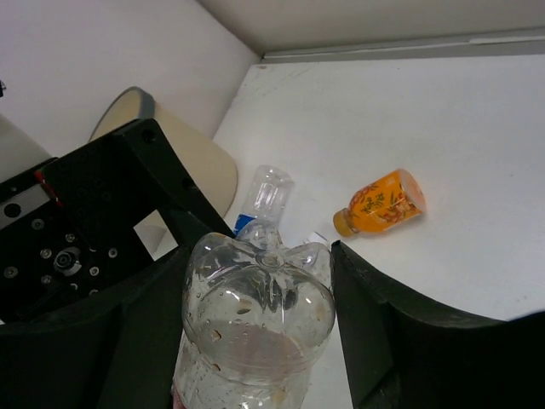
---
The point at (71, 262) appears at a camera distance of 165 mm.
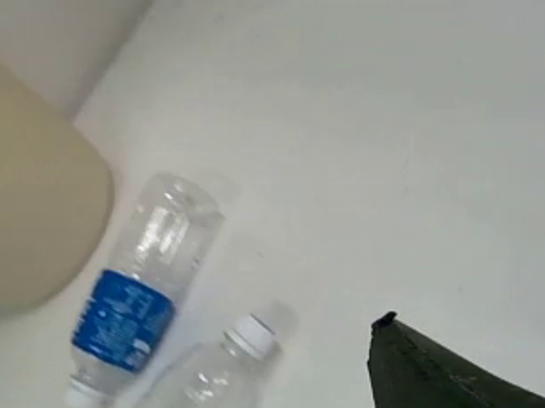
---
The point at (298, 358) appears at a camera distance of 499 mm.
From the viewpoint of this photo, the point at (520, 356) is 417 mm away.
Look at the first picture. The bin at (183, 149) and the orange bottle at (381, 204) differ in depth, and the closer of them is the orange bottle.
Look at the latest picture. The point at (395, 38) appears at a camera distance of 616 mm.
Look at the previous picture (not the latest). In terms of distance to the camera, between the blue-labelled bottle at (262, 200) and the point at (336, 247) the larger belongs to the blue-labelled bottle at (262, 200).
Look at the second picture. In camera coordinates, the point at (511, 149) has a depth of 495 mm.
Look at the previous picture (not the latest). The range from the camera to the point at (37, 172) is 156 mm.
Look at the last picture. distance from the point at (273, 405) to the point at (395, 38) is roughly 322 mm
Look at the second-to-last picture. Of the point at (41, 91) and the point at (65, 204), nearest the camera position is the point at (65, 204).
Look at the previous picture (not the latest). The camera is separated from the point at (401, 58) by 554 mm.
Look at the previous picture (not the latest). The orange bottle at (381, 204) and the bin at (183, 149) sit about 366 mm from each other.
